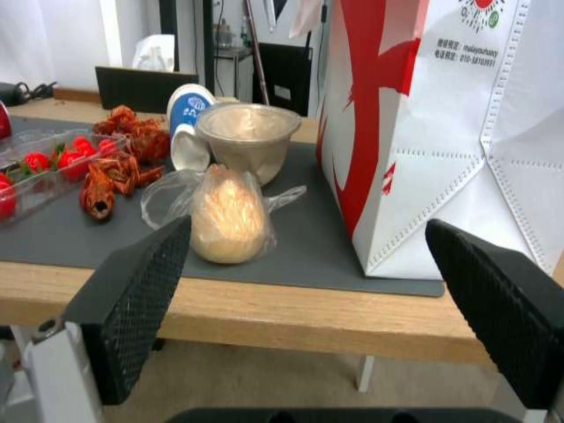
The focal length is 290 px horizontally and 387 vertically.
(1) Need the farther of the surface at (208, 155) and the surface at (18, 292) from the camera.
Solution: surface at (208, 155)
(2) Quick one: depth of the takeout bag at (447, 130)? Use cm. A rough figure will do.
Solution: 24
(3) For my depth test, please say which of the surface at (225, 111) and the lump bag at (227, 214) is the farther object.
Solution: surface at (225, 111)
(4) Which object lies further away from the lens, the surface at (47, 352) or the surface at (439, 383)?
Solution: surface at (439, 383)
(5) Tell me how far into the scene the surface at (93, 174) sits, measured from the camera. Use cm. A rough figure will do.
Solution: 36
(6) Depth reading at the surface at (94, 298)? Use cm. A rough figure will do.
Solution: 8
